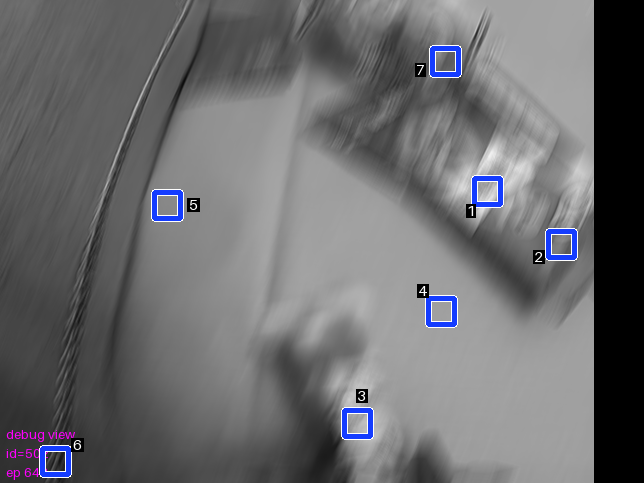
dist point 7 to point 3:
0.160 m
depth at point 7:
0.217 m
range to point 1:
0.211 m
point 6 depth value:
0.128 m
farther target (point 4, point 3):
point 4
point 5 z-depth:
0.223 m
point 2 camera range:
0.193 m
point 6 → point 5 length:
0.122 m
